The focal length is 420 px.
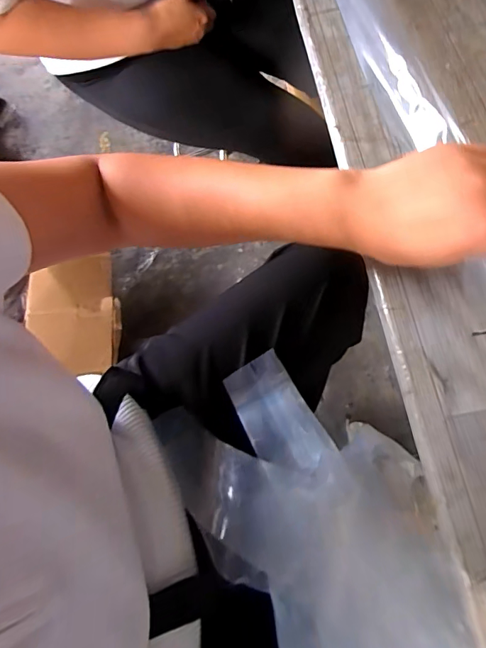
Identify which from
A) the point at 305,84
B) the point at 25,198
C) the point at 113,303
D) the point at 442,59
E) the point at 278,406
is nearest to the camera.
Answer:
the point at 25,198

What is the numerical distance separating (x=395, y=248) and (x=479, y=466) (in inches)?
5.57

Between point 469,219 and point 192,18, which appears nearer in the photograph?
point 469,219

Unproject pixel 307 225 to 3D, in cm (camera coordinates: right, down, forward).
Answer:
(4.4, -6.9, 26.5)

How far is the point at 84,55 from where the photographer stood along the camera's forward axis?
0.525 meters

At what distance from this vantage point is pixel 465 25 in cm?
32.2

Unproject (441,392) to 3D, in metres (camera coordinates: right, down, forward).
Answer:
(0.133, 0.038, 0.287)

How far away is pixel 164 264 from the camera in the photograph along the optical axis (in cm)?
117.9

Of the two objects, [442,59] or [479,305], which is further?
[442,59]

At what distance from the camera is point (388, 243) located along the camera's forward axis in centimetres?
24.6

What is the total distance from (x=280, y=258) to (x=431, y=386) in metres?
0.323

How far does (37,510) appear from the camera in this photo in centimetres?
29.7

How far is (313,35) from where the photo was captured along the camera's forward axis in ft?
1.165

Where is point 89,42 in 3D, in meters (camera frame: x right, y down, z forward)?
(-0.209, -0.384, 0.502)

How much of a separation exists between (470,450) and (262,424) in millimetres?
226

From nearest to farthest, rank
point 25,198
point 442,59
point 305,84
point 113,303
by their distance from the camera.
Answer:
1. point 25,198
2. point 442,59
3. point 305,84
4. point 113,303

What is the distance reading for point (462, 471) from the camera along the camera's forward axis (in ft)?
0.918

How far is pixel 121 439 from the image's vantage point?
445 mm

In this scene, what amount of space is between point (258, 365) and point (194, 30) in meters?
0.478

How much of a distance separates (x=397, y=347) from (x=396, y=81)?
20.7cm

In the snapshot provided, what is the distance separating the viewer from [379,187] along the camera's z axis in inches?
9.57

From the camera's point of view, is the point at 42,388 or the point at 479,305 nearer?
the point at 479,305
